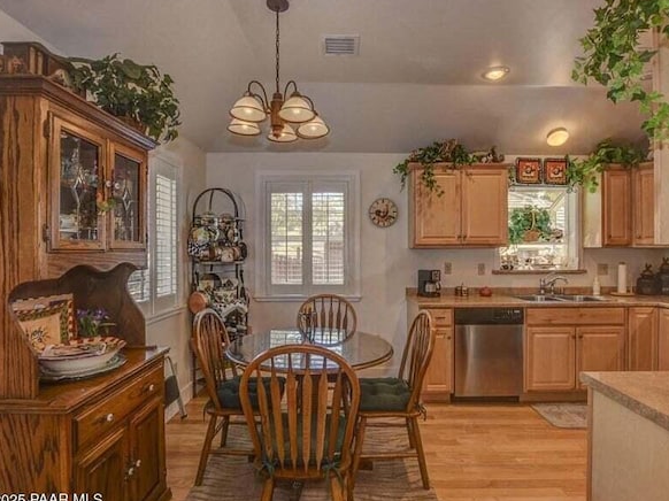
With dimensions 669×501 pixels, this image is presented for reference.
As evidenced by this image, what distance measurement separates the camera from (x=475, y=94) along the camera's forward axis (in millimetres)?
3804

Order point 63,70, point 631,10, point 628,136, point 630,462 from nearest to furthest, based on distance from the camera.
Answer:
point 631,10 < point 630,462 < point 63,70 < point 628,136

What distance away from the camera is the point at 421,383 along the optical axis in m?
2.46

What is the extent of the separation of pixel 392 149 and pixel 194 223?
2.15 meters

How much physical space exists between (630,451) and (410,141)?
356 cm

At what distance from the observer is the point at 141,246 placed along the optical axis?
7.67ft

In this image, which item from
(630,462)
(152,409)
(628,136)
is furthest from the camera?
(628,136)

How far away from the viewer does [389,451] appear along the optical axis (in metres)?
3.00

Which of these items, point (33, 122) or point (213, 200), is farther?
point (213, 200)

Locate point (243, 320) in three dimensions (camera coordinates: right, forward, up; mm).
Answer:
(-869, 4093, -663)

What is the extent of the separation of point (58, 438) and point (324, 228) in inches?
130

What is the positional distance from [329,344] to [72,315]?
1471mm

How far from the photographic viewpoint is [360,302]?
459cm

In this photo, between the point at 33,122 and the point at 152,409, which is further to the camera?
the point at 152,409

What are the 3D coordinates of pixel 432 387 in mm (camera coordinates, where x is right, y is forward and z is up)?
(900, 3876, -1254)

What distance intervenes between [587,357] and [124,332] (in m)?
3.81

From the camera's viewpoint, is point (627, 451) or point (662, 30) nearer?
point (662, 30)

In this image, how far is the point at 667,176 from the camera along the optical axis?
124cm

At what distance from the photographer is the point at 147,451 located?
2170mm

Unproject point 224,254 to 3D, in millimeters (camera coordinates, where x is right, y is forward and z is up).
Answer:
(-1019, 3992, -37)

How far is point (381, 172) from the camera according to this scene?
4597mm

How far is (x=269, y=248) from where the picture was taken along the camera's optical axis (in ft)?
15.1

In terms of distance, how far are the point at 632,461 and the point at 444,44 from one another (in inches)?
107
